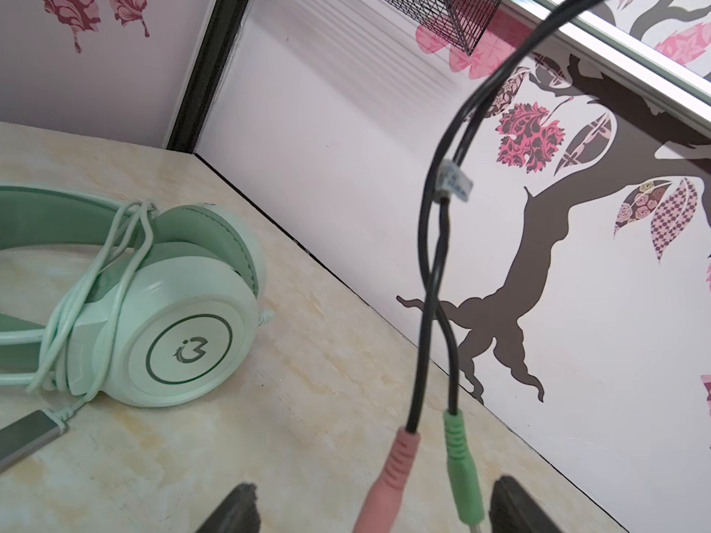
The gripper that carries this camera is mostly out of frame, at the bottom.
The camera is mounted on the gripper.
Do we move right or left to line up with the mint-green headset located at (x=182, y=347)? left
Along the approach direction, how far is the mint-green headset located at (x=182, y=347) past the fingertips, in millimetres? 124
